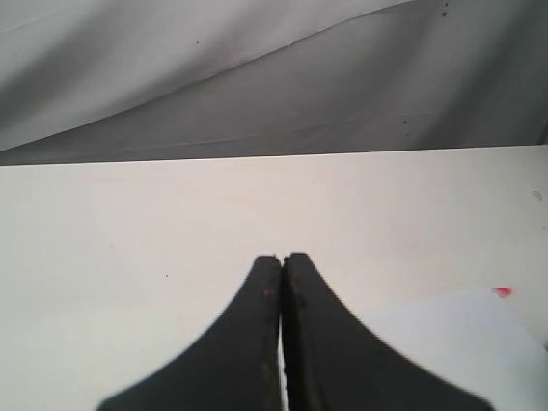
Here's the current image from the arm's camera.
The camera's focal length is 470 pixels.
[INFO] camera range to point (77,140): 92.6 cm
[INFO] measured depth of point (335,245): 58.2 cm
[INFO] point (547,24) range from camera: 112.9 cm
